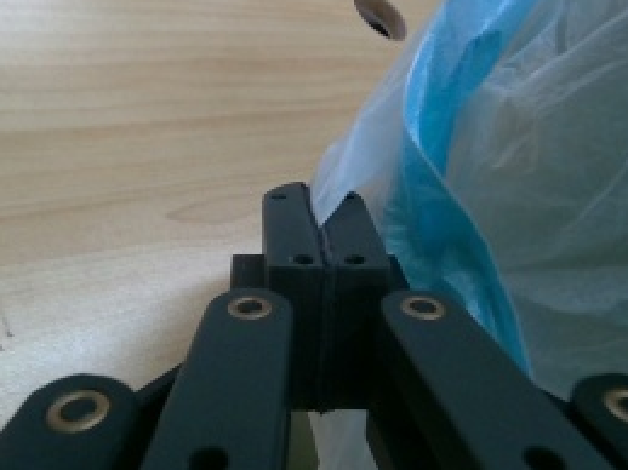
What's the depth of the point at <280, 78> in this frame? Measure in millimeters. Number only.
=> 293
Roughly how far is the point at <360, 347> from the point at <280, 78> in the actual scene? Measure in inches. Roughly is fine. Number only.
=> 9
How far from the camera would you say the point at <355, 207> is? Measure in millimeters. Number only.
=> 116
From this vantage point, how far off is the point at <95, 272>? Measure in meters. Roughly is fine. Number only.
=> 0.18
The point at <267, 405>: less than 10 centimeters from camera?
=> Yes
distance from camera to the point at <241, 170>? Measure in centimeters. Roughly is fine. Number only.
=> 25
